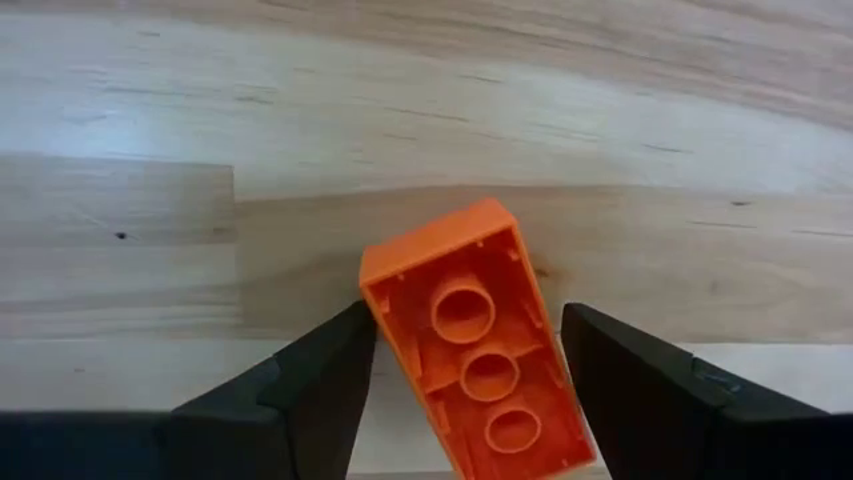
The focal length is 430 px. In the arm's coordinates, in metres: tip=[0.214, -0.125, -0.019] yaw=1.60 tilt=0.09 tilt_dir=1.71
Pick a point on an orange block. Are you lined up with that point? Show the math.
Orange block: pixel (445, 279)
Where the gripper would land: (470, 319)
Offset right in the picture ≈ -0.008 m
Offset up in the picture ≈ 0.020 m
Picture right, in the arm's axes = (cos(yaw), sin(yaw)) = (cos(1.60), sin(1.60)) = (-0.029, 1.000)
Picture up, in the arm's axes = (-sin(yaw), cos(yaw)) = (-1.000, -0.029)
Move = offset right × picture right + offset up × picture up = -0.008 × (-0.029, 1.000) + 0.020 × (-1.000, -0.029) = (-0.020, -0.009) m
Target = tip + move = (0.214, -0.125) + (-0.020, -0.009) = (0.194, -0.134) m
Length of the move = √((-0.020)² + (-0.009)²) = 0.022 m
Lined up (within 0.02 m)? 0.022 ≥ 0.02, so no
